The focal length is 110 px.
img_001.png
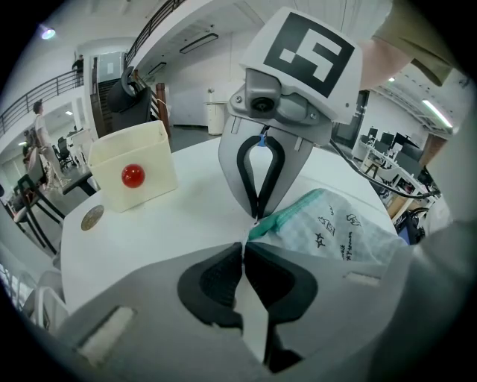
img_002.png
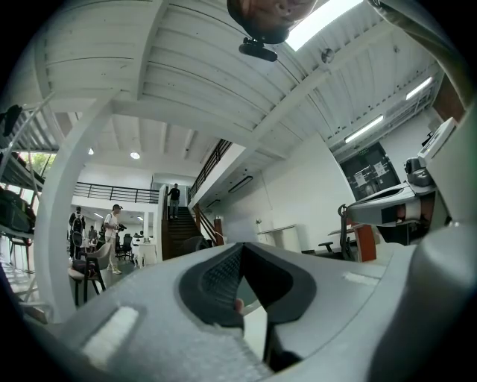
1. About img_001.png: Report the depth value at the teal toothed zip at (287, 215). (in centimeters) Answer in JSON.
{"result_cm": 12.2}
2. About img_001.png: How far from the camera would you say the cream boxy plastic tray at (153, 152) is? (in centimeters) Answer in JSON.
{"result_cm": 12.4}
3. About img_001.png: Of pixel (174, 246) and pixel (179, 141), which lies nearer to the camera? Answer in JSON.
{"result": "pixel (174, 246)"}
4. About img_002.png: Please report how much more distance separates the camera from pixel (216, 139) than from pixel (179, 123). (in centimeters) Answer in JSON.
{"result_cm": 207.7}
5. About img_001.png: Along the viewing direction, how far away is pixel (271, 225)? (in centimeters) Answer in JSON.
{"result_cm": 11.6}
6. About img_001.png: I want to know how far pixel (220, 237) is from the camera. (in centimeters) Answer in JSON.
{"result_cm": 11.7}
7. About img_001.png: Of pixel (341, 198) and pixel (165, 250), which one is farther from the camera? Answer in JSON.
{"result": "pixel (341, 198)"}
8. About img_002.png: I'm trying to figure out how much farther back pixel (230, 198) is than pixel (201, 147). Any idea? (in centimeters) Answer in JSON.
{"result_cm": 98.3}
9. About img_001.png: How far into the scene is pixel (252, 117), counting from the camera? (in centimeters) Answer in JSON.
{"result_cm": 10.8}
